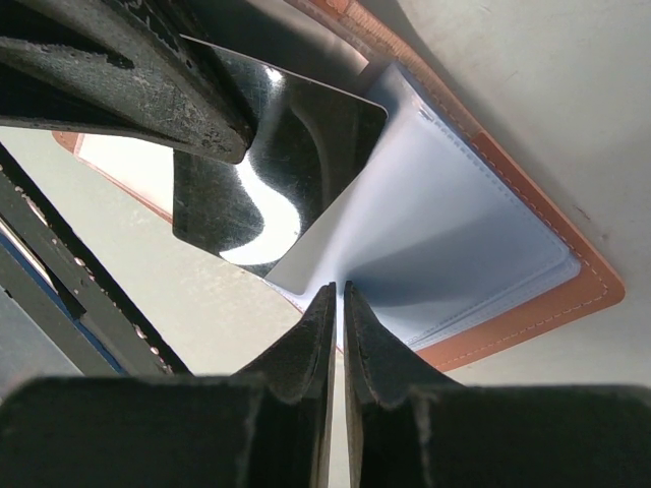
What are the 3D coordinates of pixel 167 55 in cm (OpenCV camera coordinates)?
(-3.4, -4.0, 9.4)

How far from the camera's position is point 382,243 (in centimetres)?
12.8

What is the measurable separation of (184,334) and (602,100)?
21.9 centimetres

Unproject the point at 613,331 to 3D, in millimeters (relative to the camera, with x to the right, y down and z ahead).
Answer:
(82, 25, 120)

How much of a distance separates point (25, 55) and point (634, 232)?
146 mm

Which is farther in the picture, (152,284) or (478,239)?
(152,284)

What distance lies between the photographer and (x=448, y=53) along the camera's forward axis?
4.02 inches

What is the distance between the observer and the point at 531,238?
10.8 cm

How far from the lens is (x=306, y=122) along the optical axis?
0.365 ft

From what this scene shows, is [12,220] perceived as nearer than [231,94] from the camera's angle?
No

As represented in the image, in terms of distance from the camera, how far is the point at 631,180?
9.7 cm

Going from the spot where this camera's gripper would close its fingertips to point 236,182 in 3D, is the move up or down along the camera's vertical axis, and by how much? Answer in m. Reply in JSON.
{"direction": "up", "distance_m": 0.035}

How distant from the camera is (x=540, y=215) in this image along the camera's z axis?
107 mm

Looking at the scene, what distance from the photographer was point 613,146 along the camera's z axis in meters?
0.10

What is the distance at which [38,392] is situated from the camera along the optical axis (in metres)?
0.03

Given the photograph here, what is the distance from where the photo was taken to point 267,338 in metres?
0.21

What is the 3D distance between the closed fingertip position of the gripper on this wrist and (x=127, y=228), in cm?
11.8

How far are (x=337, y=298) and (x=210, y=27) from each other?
0.09m

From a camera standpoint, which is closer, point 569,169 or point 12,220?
point 569,169

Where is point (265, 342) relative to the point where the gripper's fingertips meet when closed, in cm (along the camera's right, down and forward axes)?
(-3.3, 3.0, 5.9)

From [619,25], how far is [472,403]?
0.09 metres

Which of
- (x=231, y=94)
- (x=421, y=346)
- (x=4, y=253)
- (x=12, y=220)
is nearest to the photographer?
(x=231, y=94)

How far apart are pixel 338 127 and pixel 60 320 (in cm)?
27.9

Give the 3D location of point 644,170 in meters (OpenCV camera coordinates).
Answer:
(0.072, -0.017, 0.095)

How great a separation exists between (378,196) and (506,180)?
0.108ft

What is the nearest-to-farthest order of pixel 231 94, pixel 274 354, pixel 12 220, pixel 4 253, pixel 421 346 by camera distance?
pixel 274 354, pixel 231 94, pixel 421 346, pixel 12 220, pixel 4 253

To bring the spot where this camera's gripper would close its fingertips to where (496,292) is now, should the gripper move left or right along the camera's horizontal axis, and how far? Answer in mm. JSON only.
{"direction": "right", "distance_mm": 43}
